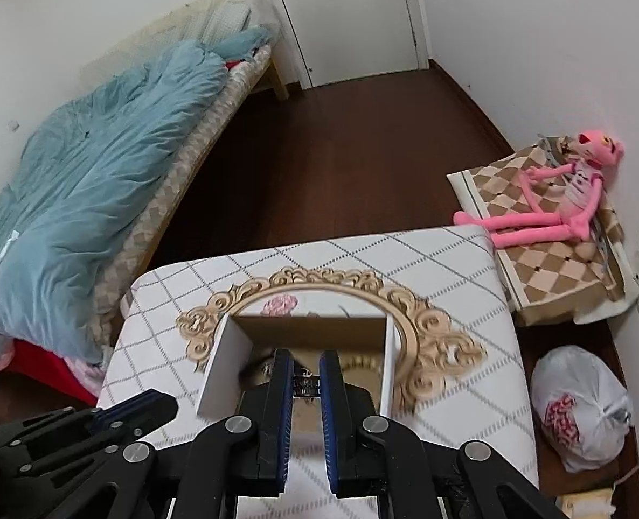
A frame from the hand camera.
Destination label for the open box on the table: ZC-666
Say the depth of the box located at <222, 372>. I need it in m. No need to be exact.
0.33m
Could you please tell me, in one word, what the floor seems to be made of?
Wood
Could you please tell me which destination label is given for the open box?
It is ZC-666.
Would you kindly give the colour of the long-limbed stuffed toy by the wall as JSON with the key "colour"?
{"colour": "pink"}
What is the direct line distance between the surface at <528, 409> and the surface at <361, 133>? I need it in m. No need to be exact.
1.51m
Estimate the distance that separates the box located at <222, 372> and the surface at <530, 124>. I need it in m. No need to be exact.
1.15m
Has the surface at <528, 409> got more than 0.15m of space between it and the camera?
yes
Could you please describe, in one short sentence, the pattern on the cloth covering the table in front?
It has a criss-cross diamond pattern with an ornate gold scroll frame.
